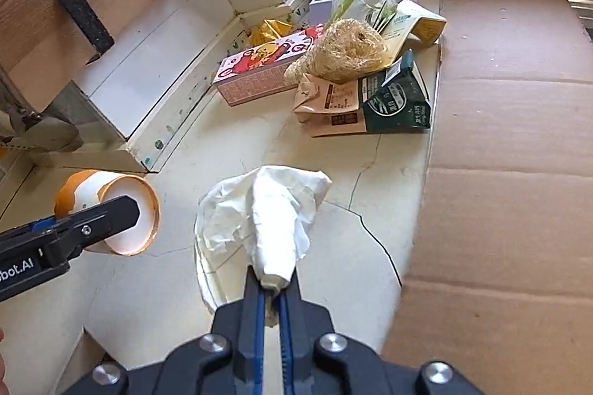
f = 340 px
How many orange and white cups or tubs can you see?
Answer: Just one.
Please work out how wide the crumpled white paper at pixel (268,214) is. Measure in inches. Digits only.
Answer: 2.1
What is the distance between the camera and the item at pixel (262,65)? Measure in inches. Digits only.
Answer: 13.1
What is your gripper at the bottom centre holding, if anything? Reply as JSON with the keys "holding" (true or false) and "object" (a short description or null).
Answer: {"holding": true, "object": "crumpled white sheet, like paper or a tissue"}
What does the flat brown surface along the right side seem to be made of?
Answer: It seems to be made of corrugated cardboard.
